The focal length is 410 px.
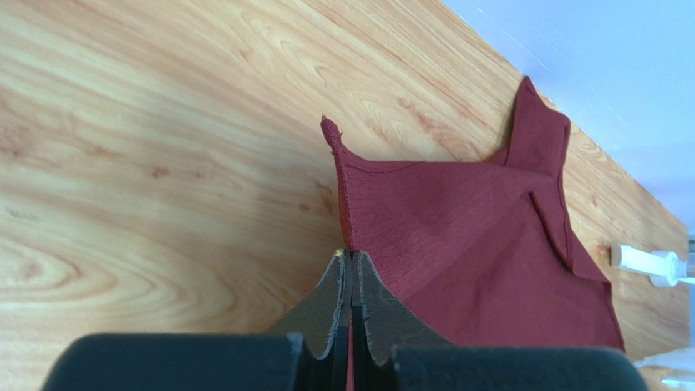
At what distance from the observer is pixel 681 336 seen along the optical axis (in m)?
0.69

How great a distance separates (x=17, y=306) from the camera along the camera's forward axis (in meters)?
0.19

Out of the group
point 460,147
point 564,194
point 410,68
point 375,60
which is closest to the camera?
point 375,60

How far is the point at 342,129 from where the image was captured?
31.7 cm

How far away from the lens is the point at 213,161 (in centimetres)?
25.5

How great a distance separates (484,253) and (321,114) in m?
0.20

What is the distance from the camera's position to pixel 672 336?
671mm

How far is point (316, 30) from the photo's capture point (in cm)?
31.4

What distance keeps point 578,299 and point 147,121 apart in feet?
1.62

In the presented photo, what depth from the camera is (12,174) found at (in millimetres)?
197

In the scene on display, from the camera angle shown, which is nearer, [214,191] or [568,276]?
[214,191]

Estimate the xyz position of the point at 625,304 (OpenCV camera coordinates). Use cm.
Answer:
(40.6, 16.0, 57.6)

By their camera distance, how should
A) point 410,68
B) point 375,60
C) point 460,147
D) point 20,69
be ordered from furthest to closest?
1. point 460,147
2. point 410,68
3. point 375,60
4. point 20,69

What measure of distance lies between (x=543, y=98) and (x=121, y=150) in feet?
1.56

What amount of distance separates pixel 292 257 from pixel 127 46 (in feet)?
0.53

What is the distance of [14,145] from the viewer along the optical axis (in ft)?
0.66

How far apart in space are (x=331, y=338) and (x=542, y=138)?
0.46 m

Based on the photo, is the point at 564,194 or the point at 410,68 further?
the point at 564,194

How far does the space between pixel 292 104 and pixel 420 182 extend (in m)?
0.12

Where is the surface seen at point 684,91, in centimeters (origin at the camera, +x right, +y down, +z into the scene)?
(38.8, -11.9, 46.1)

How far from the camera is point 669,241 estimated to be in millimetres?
712

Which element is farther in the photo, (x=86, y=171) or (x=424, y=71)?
(x=424, y=71)

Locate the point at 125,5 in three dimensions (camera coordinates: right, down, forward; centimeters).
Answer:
(-12.8, -10.9, 23.8)
